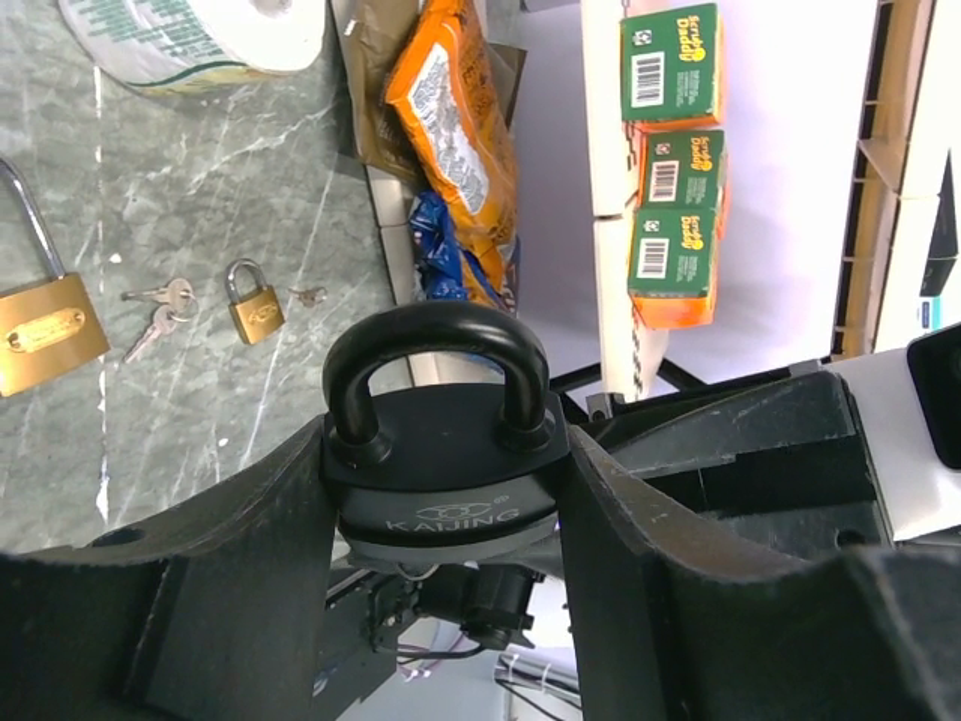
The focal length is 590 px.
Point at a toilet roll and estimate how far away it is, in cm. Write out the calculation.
Location: (161, 45)
Opposite edges: (84, 47), (320, 47)
Size in the image = 320 - 84 = 236 px
True size ≈ 12.1 cm
Depth = focal length · true size / size in the image = 590 · 12.1 / 236 = 30.2 cm
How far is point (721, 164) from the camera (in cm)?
50.2
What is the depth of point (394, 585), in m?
0.61
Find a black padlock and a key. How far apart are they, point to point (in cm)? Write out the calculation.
Black padlock: pixel (445, 473), depth ≈ 11.7 cm
Key: pixel (161, 326), depth ≈ 36.0 cm
Offset in the image plane ≈ 19.4 cm
Depth offset = 36.0 - 11.7 = 24.3 cm
Total distance = √(offset in the image plane² + depth offset²) = √(19.4² + 24.3²) = 31.1 cm
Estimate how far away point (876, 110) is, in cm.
53.9
